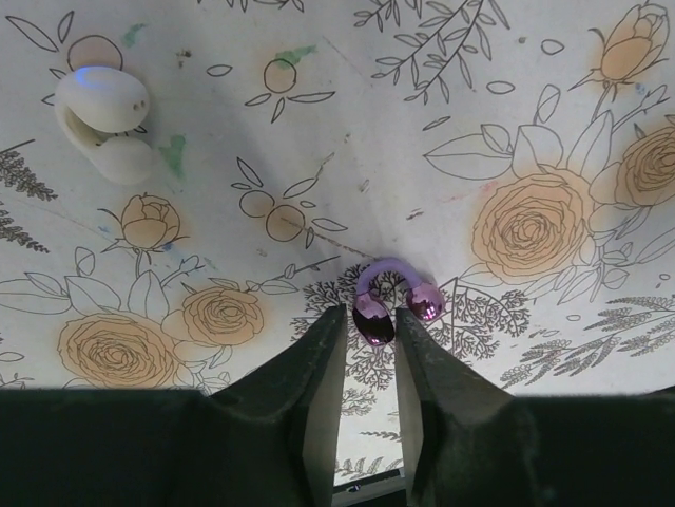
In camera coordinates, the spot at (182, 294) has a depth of 15.1 centimetres.
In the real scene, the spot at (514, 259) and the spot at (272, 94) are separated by 9.1 centimetres, point to point.
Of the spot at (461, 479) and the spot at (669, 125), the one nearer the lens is the spot at (461, 479).
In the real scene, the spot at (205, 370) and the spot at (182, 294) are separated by 3.6 centimetres, point to point.
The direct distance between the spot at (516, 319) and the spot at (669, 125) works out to 7.9 centimetres.
